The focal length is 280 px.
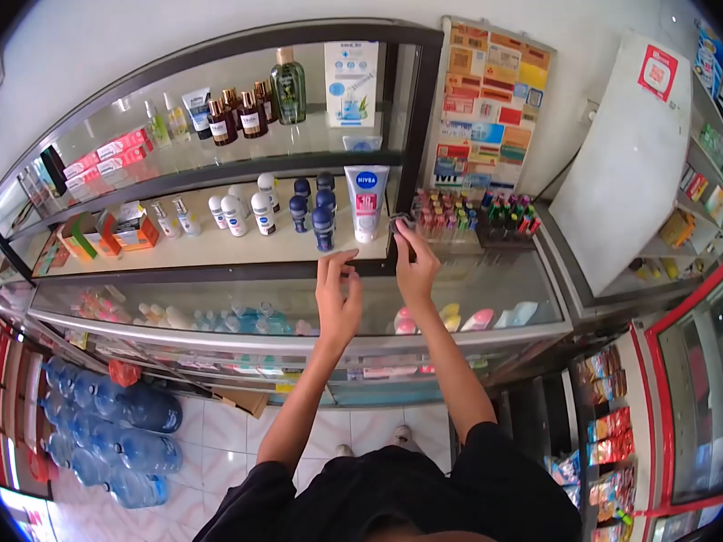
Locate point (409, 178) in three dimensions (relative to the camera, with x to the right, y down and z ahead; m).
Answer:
(0.119, -0.229, 0.654)

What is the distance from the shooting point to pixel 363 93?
0.38m

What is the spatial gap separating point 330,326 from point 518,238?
540 mm

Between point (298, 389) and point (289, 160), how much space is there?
41.7cm

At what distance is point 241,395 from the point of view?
111.3cm

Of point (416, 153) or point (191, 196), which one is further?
point (191, 196)

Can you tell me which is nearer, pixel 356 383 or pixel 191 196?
pixel 191 196

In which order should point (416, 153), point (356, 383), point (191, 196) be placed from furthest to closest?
point (356, 383), point (191, 196), point (416, 153)

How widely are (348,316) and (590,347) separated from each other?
4.582 feet

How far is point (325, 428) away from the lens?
4.090 ft

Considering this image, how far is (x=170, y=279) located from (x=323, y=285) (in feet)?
1.73

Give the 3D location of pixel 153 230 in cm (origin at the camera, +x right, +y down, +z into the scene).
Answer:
(-51.8, -10.3, 54.4)

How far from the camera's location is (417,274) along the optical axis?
443 mm

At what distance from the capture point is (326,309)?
0.39m

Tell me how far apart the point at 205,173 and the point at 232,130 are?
0.16 m

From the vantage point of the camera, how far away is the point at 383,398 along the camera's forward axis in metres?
1.23

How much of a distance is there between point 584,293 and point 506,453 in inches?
23.88

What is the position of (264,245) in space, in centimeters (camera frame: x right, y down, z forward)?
(-21.2, -5.6, 58.1)

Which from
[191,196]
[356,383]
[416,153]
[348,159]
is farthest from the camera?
[356,383]

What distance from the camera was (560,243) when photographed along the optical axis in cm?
65.3

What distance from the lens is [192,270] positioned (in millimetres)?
601

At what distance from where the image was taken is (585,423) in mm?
469
